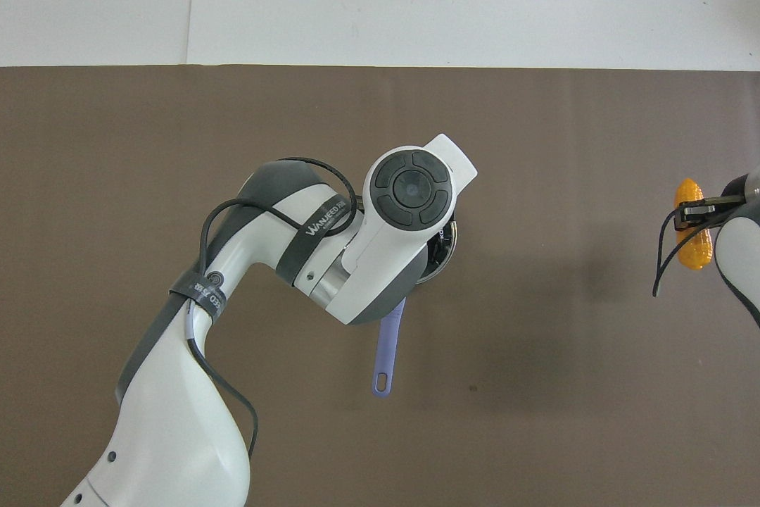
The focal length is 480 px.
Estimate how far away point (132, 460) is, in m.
0.334
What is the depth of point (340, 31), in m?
0.939
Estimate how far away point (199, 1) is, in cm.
94.6
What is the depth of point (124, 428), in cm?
34.9
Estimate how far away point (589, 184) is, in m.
0.898
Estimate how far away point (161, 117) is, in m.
0.912
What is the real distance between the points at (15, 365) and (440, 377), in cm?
74.7
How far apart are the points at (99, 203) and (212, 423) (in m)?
0.697
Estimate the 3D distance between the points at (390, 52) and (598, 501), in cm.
89.5
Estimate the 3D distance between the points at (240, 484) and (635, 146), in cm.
88.7
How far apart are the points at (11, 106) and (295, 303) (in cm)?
67.2
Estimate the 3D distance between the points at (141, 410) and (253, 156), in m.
0.625
